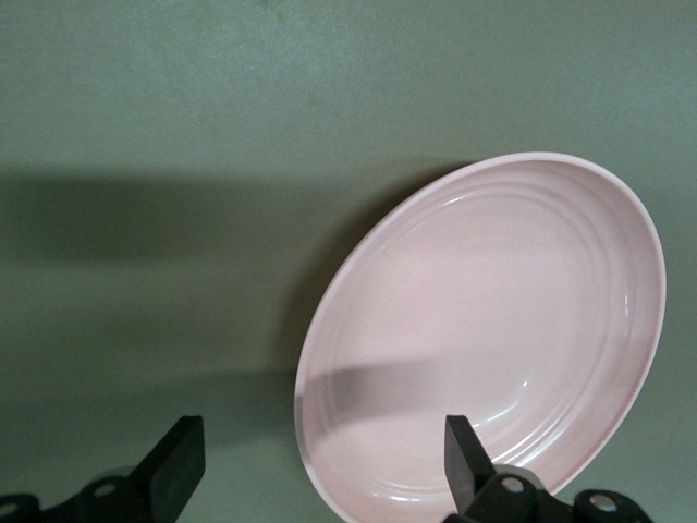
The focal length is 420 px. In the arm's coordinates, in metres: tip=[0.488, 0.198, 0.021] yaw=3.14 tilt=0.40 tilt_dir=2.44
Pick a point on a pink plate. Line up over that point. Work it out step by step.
Pink plate: pixel (502, 300)
Going straight down, the gripper lands at: (319, 409)
Error right in the picture ≈ 0.099 m
Error up in the picture ≈ 0.027 m
Picture right, in the arm's axes = (cos(yaw), sin(yaw)) = (cos(3.14), sin(3.14)) = (-1.000, 0.002)
Picture up, in the arm's axes = (-sin(yaw), cos(yaw)) = (-0.002, -1.000)
Move = error right * picture right + error up * picture up = 0.099 * (-1.000, 0.002) + 0.027 * (-0.002, -1.000) = (-0.099, -0.027) m
Target = tip + move = (0.488, 0.198) + (-0.099, -0.027) = (0.389, 0.171) m
Distance to move = sqrt((-0.099)^2 + (-0.027)^2) = 0.103 m
Lined up to begin with (within 0.02 m)? 0.103 >= 0.02, so no
